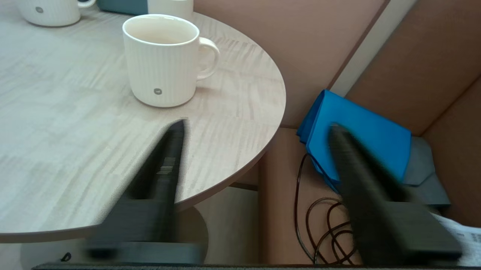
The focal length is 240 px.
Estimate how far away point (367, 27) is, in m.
0.608
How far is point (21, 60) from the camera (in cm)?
34.7
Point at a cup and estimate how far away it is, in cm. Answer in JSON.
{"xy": [152, 75], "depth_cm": 27.9}
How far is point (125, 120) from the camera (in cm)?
29.7
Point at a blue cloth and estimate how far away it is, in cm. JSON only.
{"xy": [383, 136], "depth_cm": 63.8}
